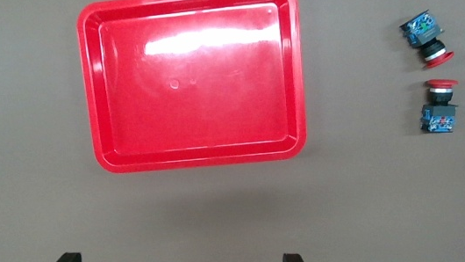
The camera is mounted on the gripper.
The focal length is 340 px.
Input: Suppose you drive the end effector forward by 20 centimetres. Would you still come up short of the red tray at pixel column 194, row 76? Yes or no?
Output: Yes.
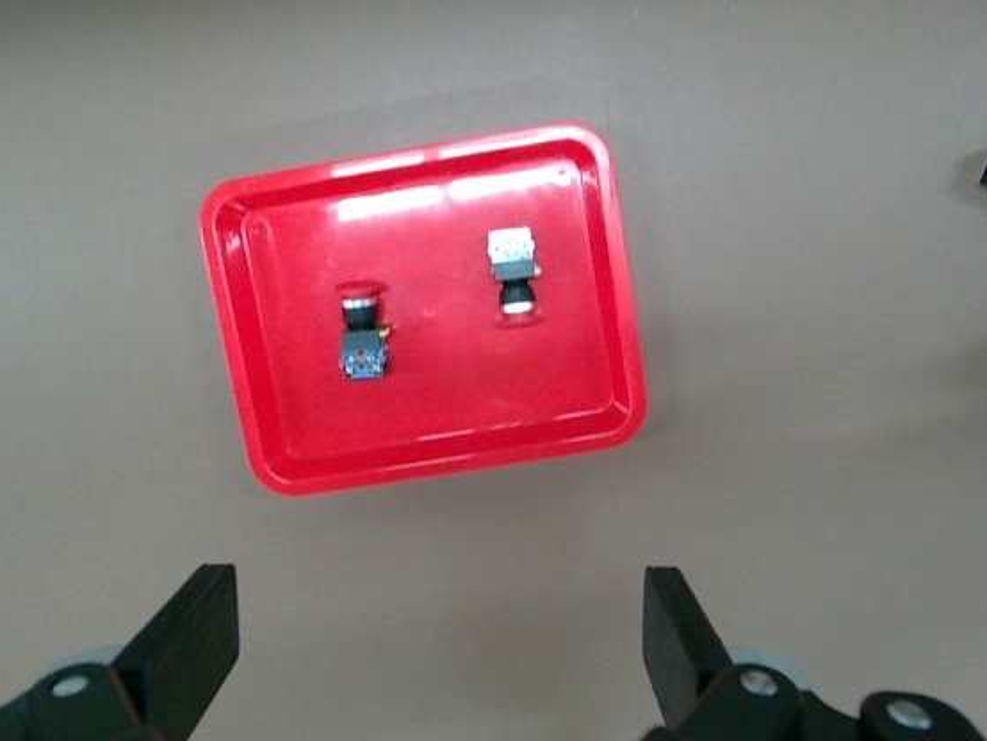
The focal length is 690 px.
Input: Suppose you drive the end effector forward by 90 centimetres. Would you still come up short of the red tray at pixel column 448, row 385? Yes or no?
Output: No.
